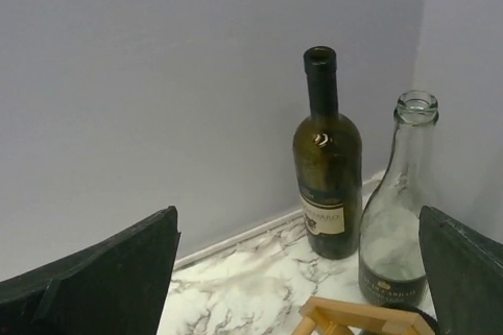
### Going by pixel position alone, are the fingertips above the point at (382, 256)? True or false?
True.

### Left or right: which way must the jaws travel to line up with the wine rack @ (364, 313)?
right

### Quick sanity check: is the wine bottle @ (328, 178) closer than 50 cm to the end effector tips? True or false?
True.

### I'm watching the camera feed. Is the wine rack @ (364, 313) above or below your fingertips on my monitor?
Below.

